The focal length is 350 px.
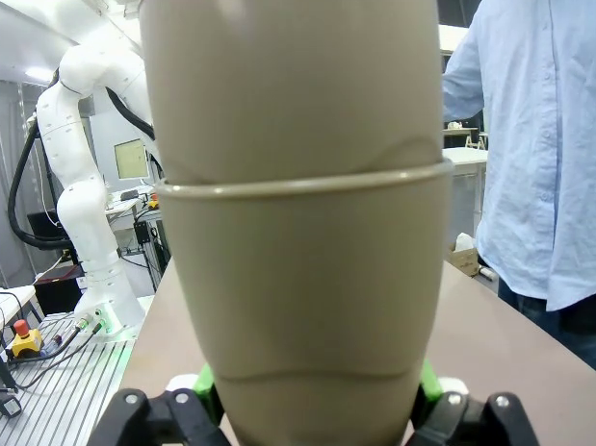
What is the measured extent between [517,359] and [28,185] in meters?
4.990

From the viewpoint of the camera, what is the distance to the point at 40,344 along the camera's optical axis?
2.343 feet

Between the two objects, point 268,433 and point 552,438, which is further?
point 552,438

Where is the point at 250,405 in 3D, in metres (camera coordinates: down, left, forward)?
(0.048, 0.012, 0.083)

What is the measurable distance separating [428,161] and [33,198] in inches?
196.76

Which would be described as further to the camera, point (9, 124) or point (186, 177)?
point (9, 124)

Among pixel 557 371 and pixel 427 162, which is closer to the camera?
pixel 427 162

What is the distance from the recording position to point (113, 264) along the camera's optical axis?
787mm

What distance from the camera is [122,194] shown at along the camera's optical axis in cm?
273.2

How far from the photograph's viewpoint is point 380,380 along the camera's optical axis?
0.076 m

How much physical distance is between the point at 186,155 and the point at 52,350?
3.132 ft

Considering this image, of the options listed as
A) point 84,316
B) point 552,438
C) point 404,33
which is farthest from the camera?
point 84,316

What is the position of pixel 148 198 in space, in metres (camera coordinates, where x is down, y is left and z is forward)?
(-0.193, 1.132, 2.505)

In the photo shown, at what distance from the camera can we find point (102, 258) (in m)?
0.761

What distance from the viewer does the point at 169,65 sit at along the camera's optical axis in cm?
5.9

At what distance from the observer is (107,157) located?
323.8 cm

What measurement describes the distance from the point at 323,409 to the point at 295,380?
12 mm

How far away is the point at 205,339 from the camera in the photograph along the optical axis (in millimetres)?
81

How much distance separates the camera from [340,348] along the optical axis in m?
0.070

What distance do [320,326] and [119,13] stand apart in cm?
374.3

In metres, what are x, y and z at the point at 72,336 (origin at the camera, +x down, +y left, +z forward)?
(0.298, 0.595, 0.760)

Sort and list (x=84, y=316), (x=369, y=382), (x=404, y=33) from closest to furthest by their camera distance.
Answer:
(x=404, y=33) < (x=369, y=382) < (x=84, y=316)

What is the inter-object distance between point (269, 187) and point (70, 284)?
2430 mm
